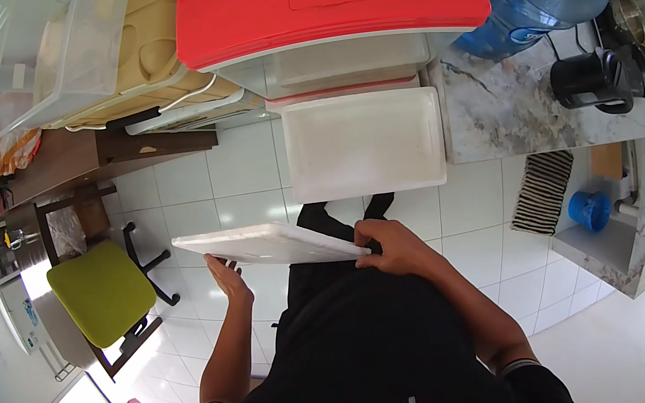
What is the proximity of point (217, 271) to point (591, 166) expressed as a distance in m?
2.00

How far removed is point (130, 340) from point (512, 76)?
2.08 m

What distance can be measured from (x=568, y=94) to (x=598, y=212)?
1.22 m

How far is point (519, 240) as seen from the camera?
1.32m

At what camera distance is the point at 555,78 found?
47.4cm

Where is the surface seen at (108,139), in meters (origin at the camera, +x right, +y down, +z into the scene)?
(-0.596, -0.152, 0.586)

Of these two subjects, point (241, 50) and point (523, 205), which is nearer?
point (241, 50)

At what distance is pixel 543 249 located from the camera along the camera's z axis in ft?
4.31

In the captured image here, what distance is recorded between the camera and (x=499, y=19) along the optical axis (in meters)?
0.34

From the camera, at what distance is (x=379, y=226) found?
0.45 meters

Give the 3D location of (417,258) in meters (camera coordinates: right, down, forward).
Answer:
(0.148, 0.092, 0.418)

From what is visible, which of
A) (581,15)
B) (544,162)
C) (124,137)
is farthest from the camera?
(544,162)

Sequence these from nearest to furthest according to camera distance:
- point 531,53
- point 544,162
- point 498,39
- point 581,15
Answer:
point 581,15, point 498,39, point 531,53, point 544,162

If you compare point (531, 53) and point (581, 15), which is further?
point (531, 53)

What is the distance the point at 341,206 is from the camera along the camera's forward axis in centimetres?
135.1

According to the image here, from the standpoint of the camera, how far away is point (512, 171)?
124.3 centimetres

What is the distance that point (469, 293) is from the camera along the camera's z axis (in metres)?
0.39

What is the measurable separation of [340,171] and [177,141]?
2.203 ft

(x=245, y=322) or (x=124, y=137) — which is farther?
(x=124, y=137)

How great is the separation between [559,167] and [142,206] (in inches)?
99.98

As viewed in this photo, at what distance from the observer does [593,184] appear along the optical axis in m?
1.10

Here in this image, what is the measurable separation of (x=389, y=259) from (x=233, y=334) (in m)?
0.34

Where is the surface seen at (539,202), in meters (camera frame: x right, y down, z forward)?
(1.243, 0.030, 1.259)
